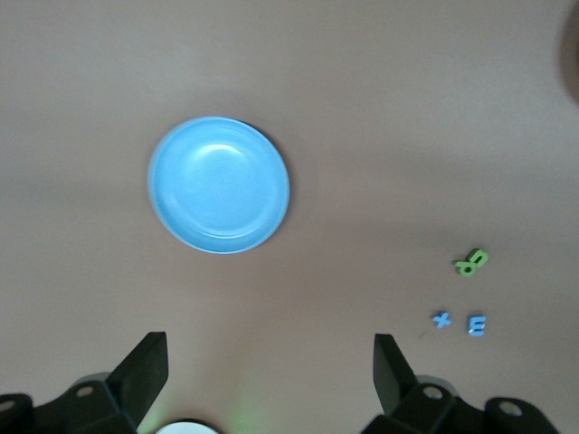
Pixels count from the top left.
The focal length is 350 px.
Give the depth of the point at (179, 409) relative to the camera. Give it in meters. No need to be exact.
0.66 meters from the camera.
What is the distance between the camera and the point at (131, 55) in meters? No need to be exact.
I'd estimate 0.48 meters.
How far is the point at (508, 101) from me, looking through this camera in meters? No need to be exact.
Maybe 0.48 meters.
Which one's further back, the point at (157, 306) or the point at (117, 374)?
It would be the point at (157, 306).
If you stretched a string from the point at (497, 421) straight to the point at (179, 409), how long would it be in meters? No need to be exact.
It comes to 0.70 meters.
